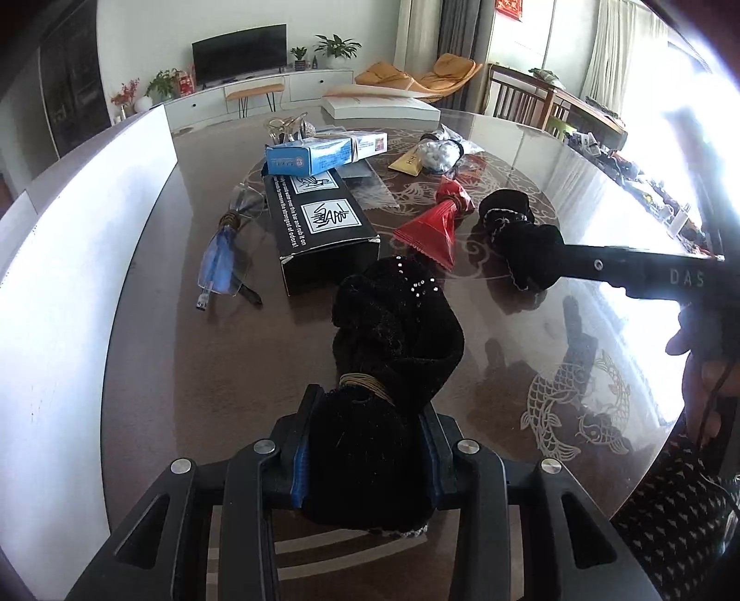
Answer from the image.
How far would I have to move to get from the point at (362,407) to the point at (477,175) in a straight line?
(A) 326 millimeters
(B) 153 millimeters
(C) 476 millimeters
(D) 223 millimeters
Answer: (A)
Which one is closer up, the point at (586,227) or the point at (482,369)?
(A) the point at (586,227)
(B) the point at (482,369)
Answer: (B)
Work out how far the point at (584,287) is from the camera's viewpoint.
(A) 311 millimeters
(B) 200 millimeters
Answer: (B)
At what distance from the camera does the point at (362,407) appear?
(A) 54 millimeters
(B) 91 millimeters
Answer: (B)
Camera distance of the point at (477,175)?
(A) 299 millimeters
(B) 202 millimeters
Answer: (A)
